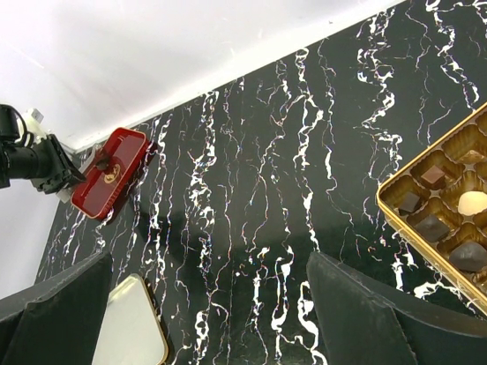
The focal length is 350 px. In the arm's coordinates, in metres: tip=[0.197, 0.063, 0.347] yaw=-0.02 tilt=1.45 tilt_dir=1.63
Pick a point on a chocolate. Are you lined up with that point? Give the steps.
Chocolate: pixel (431, 228)
Going straight down, the gripper lands at: (378, 362)
Gap right in the image: about 0.096 m
Gap up in the image: about 0.126 m
Image right, in the arm's axes = (cos(yaw), sin(yaw)) = (cos(-0.02), sin(-0.02)) = (1.000, -0.020)
Image up, in the arm's axes = (-sin(yaw), cos(yaw)) = (0.020, 1.000)
Move = gap right * image right + gap up * image up = 0.096 * (1.000, -0.020) + 0.126 * (0.020, 1.000) = (0.099, 0.124) m
Goal = tip + move = (0.197, 0.063) + (0.099, 0.124) = (0.296, 0.187) m
Length of the move = sqrt(0.099^2 + 0.124^2) = 0.159 m
Lined up (within 0.02 m)? 0.159 >= 0.02, so no
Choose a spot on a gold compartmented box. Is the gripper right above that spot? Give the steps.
Gold compartmented box: pixel (460, 154)
Going straight down, the gripper lands at: (378, 362)
Gap right in the image: about 0.150 m
Gap up in the image: about 0.205 m
Image right, in the arm's axes = (cos(yaw), sin(yaw)) = (cos(-0.02), sin(-0.02)) = (1.000, -0.020)
Image up, in the arm's axes = (-sin(yaw), cos(yaw)) = (0.020, 1.000)
Move = gap right * image right + gap up * image up = 0.150 * (1.000, -0.020) + 0.205 * (0.020, 1.000) = (0.154, 0.202) m
Goal = tip + move = (0.197, 0.063) + (0.154, 0.202) = (0.351, 0.265) m
Length of the move = sqrt(0.154^2 + 0.202^2) = 0.254 m
Lined up (within 0.02 m)? 0.254 >= 0.02, so no
